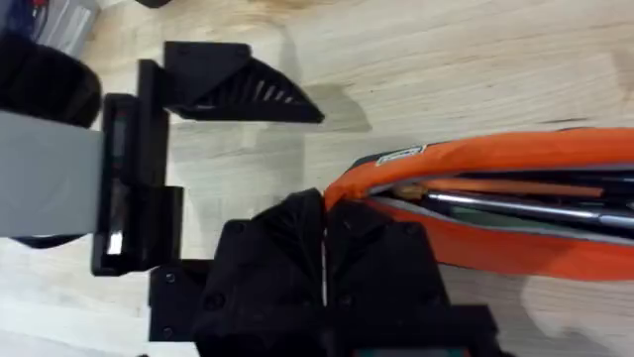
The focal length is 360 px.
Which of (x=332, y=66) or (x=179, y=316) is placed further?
(x=332, y=66)

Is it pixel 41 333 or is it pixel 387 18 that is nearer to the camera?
pixel 387 18

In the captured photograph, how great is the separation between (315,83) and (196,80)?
0.520ft

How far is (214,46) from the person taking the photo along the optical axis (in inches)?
8.67

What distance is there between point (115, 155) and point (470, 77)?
0.261 m

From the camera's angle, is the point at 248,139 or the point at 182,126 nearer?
the point at 248,139

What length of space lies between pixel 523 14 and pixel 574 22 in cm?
3.5

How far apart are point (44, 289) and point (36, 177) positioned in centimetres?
46.8

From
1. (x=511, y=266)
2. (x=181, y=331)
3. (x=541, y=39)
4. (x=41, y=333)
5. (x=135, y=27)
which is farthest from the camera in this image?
(x=41, y=333)

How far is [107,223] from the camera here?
196 millimetres

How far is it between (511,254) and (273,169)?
22.4cm

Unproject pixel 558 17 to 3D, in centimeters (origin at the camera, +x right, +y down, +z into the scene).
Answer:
(17.7, -11.7, 27.1)

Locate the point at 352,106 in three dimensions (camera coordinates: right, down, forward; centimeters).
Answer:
(2.8, -6.2, 33.7)

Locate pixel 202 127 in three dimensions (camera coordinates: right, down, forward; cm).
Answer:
(-13.6, -5.2, 41.3)

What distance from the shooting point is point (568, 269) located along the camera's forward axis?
0.239 meters

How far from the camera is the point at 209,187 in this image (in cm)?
40.2

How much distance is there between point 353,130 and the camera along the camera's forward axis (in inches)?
13.17

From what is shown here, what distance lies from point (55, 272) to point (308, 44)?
1.549 feet

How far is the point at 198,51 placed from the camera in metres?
0.219

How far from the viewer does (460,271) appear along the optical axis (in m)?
0.287

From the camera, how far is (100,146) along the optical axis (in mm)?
193

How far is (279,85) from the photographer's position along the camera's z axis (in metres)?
0.230

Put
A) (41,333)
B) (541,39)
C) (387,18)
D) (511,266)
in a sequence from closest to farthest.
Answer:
1. (511,266)
2. (541,39)
3. (387,18)
4. (41,333)
